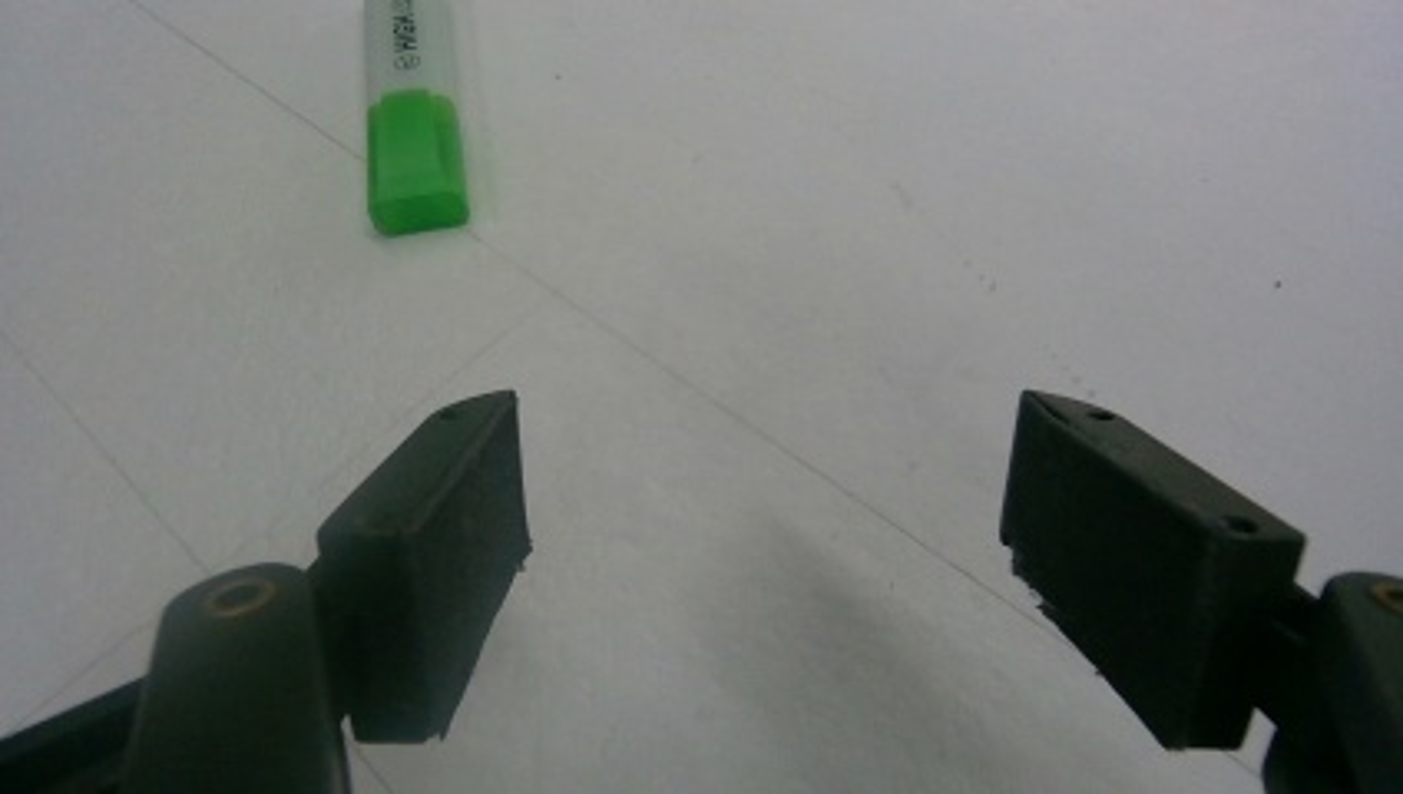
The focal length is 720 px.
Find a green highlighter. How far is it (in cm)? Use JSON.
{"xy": [411, 124], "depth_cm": 18.8}
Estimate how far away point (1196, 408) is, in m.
0.16
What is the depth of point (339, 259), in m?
0.18
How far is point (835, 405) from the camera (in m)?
0.16
